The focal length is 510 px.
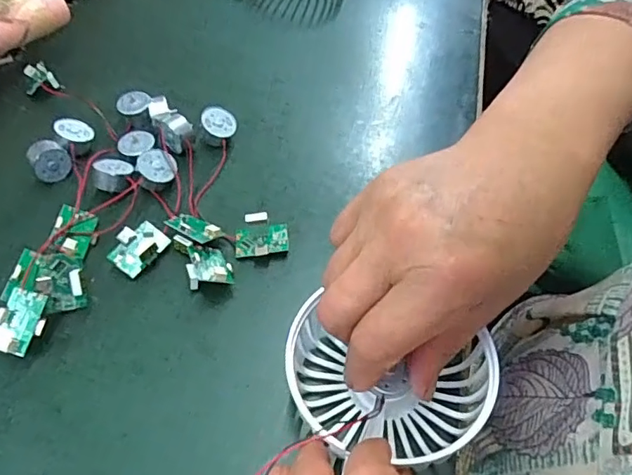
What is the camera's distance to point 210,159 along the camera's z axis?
35.1cm

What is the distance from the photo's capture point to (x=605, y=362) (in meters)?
0.275

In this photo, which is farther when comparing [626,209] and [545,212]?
[626,209]

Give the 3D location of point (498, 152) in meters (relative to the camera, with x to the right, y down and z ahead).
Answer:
(0.077, -0.036, 0.217)

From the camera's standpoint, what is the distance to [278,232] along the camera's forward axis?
30.1 cm

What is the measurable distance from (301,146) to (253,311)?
0.133 metres

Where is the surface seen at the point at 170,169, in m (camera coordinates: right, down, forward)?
(-0.091, -0.043, 0.323)

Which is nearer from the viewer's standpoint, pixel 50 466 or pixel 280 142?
pixel 50 466

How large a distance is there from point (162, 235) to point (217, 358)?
0.270ft

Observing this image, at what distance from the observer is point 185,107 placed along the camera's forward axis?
15.20 inches

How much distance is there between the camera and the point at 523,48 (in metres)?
0.681

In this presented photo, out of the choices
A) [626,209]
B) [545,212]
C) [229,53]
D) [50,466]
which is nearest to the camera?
[545,212]

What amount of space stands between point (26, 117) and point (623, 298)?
1.314 feet

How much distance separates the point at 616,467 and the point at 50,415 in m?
0.268

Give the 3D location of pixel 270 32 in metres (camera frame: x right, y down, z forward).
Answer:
(-0.040, -0.177, 0.445)

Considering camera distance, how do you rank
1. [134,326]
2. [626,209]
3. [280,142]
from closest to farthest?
[134,326] < [280,142] < [626,209]

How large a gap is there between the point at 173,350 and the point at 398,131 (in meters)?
0.215

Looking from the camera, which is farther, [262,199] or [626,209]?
[626,209]

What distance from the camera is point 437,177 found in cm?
21.2

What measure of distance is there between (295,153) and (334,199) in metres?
0.051

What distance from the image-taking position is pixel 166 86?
0.401 meters

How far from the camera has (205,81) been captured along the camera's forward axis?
1.327 feet

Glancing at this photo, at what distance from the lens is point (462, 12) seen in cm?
46.5
